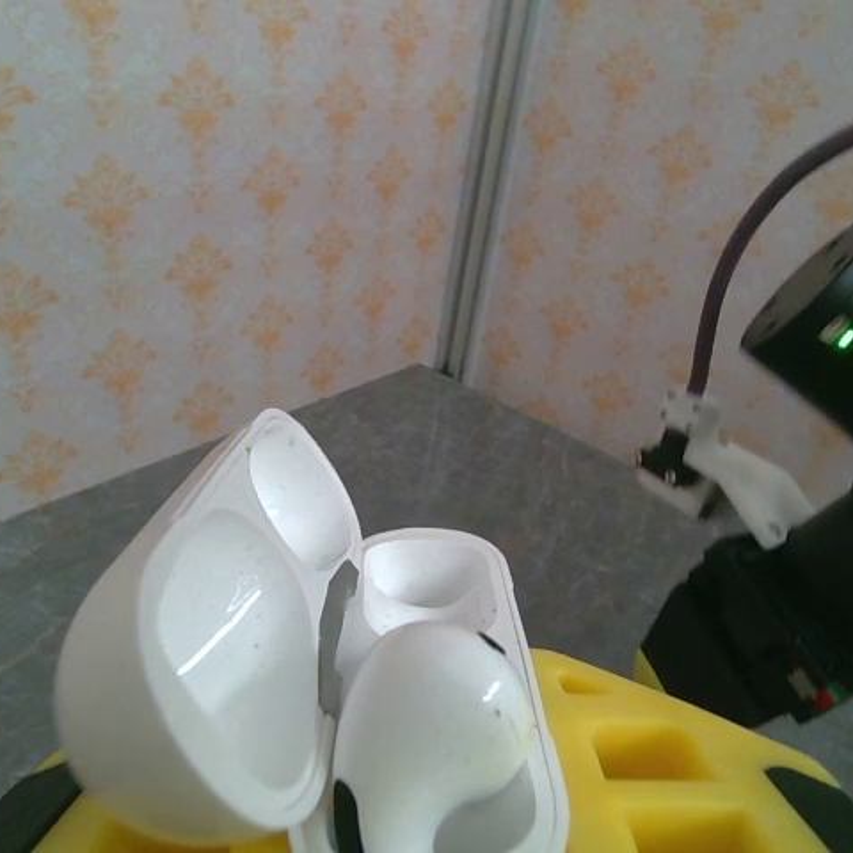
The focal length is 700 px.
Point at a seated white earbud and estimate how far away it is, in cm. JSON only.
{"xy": [438, 729], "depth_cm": 5.0}
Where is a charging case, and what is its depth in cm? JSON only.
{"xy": [192, 724], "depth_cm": 4.9}
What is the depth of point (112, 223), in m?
0.481
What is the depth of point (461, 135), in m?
0.726
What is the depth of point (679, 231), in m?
0.661
